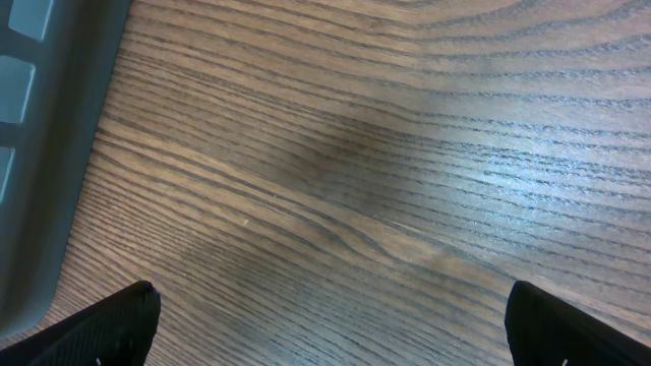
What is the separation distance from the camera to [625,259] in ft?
0.415

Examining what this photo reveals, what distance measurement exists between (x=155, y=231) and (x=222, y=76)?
91 millimetres

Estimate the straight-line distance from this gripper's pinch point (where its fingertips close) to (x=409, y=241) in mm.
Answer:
64

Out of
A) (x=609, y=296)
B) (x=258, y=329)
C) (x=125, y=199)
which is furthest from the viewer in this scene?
(x=125, y=199)

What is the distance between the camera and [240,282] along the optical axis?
0.165 m

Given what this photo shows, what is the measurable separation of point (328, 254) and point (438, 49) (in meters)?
0.106

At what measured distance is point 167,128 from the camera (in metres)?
0.180

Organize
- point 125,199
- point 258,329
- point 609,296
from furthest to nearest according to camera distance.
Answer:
point 125,199 → point 258,329 → point 609,296

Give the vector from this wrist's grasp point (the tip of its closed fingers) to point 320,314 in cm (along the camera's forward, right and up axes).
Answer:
(5.9, -0.2, -2.8)

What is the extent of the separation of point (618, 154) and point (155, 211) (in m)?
0.216

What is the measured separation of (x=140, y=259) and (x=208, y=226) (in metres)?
0.046

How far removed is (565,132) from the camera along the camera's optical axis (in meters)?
0.133

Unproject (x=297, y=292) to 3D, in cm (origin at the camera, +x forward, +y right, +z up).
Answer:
(15.8, -1.4, -5.2)

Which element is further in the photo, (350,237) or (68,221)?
(68,221)

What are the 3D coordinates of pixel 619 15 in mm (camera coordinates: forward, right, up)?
(130, 116, 67)

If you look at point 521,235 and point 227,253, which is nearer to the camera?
point 521,235

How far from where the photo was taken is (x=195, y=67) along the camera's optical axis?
0.177 m

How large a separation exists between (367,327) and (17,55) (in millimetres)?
187

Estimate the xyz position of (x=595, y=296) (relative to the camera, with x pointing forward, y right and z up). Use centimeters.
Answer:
(12.8, 10.6, -4.4)

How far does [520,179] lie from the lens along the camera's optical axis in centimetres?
13.6

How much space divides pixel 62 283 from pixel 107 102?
111mm

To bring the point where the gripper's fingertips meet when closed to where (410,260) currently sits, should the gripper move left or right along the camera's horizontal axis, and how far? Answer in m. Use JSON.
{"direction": "right", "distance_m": 0.038}

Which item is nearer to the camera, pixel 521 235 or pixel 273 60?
pixel 521 235

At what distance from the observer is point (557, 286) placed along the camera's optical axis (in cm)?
13.2

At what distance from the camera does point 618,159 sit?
5.04 inches

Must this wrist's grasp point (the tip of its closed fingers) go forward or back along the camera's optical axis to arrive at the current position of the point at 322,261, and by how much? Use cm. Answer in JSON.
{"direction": "forward", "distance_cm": 6.0}

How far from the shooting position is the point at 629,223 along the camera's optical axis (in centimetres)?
12.7
